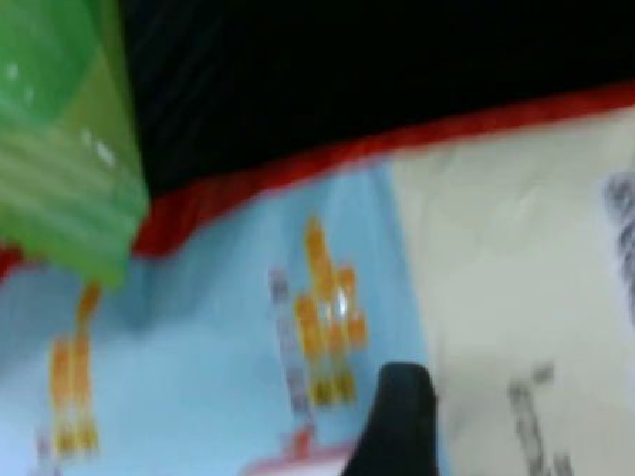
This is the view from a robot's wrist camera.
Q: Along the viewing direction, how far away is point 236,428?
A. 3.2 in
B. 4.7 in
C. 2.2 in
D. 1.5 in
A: B
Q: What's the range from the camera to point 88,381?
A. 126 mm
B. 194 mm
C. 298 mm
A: A
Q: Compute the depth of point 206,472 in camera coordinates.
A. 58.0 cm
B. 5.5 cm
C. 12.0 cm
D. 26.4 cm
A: C
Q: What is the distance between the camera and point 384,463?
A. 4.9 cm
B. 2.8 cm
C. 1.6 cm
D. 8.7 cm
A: D
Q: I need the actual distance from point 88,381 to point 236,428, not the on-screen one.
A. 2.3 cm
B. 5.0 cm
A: A
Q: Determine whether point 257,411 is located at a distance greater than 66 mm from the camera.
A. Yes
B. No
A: A
